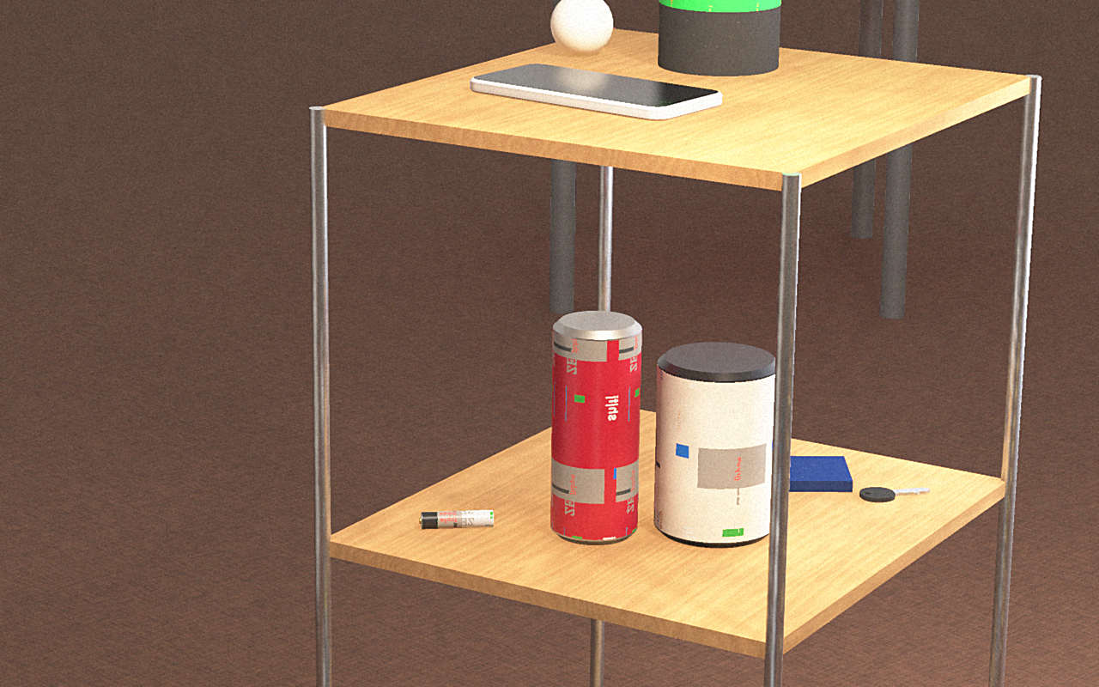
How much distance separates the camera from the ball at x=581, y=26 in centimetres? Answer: About 177 centimeters
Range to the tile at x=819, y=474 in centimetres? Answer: About 180 centimeters
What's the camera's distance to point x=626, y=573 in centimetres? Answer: About 164 centimeters
